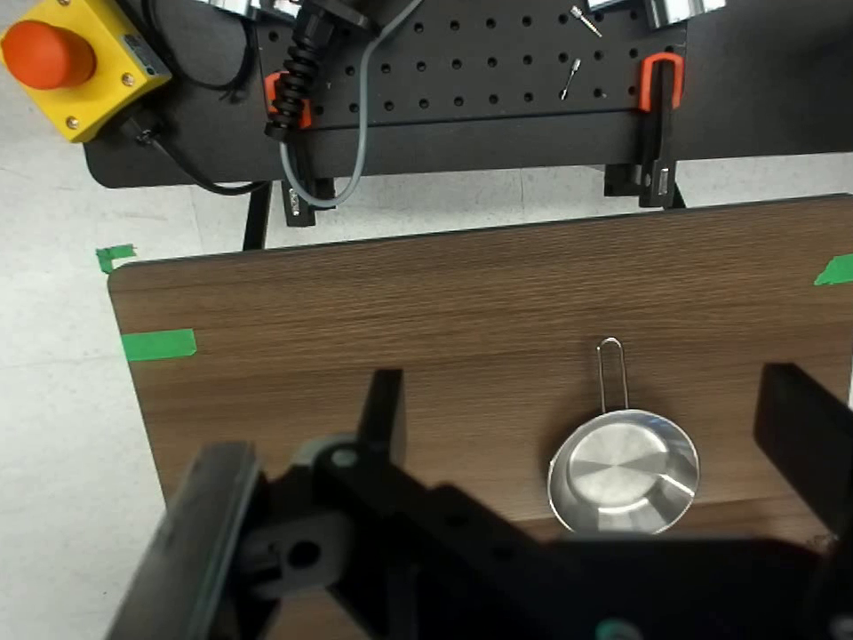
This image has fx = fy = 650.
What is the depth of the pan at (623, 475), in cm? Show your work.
True size ≈ 12.1 cm
Opposite edges: (579, 428), (698, 477)
Size in pixels = √((698 - 579)² + (477 - 428)²) = 129 px
Distance = focal length · true size / size in pixels = 650 · 12.1 / 129 = 61.0 cm
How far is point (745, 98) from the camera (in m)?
0.486
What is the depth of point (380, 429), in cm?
12.7
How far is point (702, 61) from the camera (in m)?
0.476
